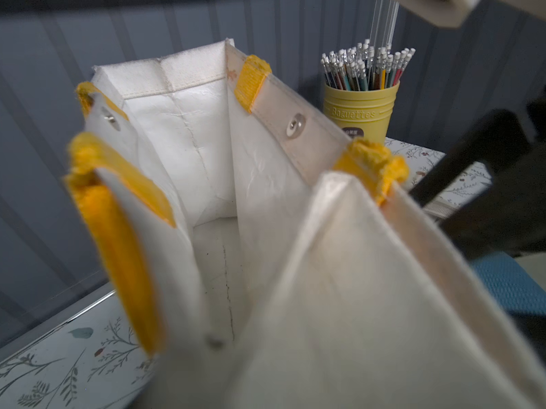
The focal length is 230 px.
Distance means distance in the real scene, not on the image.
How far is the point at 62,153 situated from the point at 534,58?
703mm

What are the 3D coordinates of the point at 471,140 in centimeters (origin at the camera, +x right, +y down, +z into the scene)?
(8.9, -2.7, 10.6)

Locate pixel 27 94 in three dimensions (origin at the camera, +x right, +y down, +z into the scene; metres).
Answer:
(-0.220, -0.092, 0.196)

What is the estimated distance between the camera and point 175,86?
21.3cm

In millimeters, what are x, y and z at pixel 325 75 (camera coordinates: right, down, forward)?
(81, -188, 359)

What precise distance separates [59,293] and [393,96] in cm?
51.9

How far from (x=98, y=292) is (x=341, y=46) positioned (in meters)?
0.583

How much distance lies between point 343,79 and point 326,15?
165mm

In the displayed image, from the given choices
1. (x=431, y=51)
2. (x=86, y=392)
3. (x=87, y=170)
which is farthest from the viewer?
(x=431, y=51)

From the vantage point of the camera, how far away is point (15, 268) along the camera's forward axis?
9.41 inches

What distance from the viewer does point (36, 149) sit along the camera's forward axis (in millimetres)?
214

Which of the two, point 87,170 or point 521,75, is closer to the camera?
point 87,170

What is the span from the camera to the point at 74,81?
0.215 metres

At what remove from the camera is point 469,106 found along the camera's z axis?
48.9cm

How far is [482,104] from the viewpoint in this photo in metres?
0.473

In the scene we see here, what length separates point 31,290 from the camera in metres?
0.258

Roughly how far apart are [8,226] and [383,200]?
0.337 meters

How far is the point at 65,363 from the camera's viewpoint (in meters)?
0.228

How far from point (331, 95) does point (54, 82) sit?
33.6 centimetres

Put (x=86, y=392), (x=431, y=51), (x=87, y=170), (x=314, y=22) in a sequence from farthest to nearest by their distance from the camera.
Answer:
(x=431, y=51)
(x=314, y=22)
(x=86, y=392)
(x=87, y=170)

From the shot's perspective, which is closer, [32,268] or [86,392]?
[86,392]

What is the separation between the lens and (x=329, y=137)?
94mm
